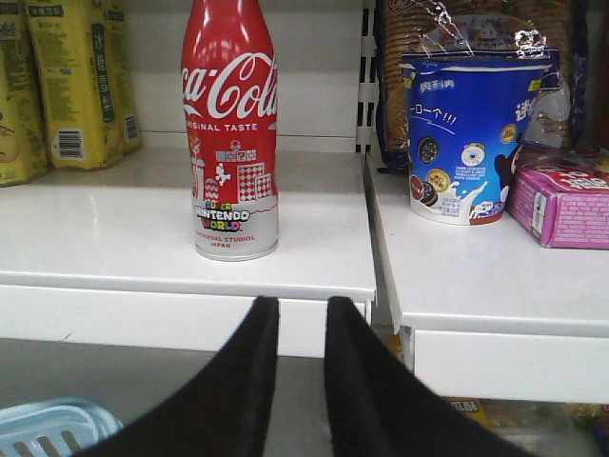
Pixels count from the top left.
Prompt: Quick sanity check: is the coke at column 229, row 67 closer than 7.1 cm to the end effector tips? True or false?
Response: False.

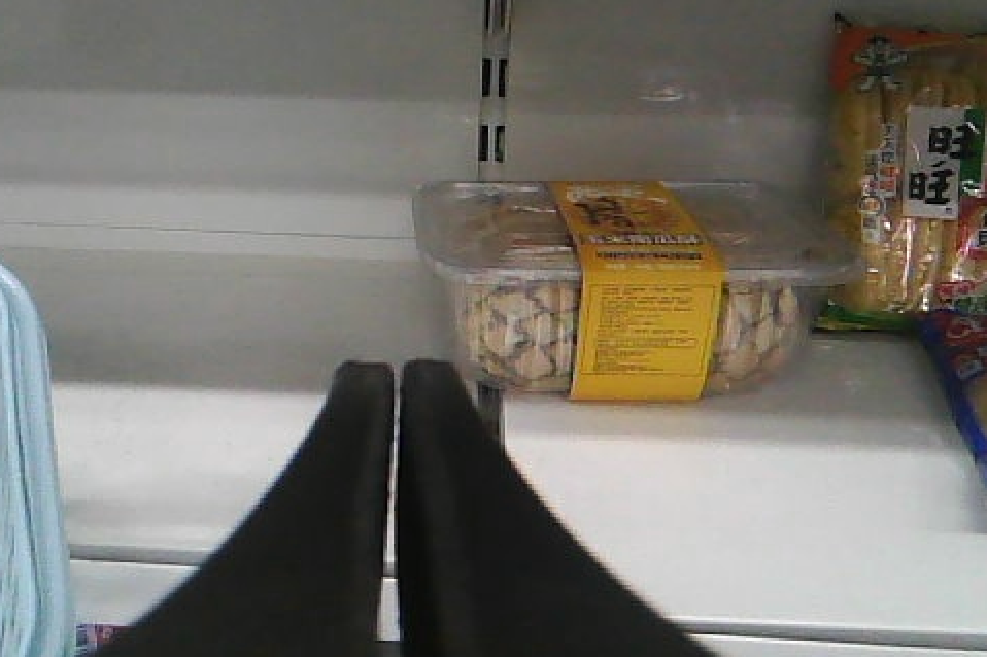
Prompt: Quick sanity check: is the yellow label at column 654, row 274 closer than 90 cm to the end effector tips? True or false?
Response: True.

